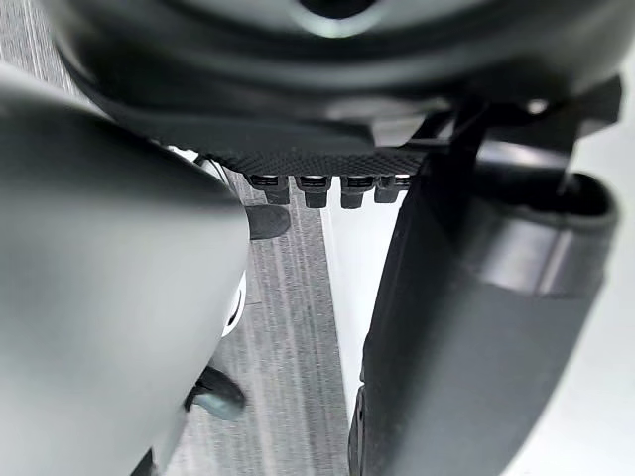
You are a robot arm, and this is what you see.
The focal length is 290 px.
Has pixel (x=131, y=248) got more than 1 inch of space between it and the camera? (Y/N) Y
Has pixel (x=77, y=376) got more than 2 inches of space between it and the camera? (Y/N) Y
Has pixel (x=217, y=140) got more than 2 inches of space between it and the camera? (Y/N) Y
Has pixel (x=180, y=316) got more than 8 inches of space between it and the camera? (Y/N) N
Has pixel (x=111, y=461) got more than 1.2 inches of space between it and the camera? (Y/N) Y
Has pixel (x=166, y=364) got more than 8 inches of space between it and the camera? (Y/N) N
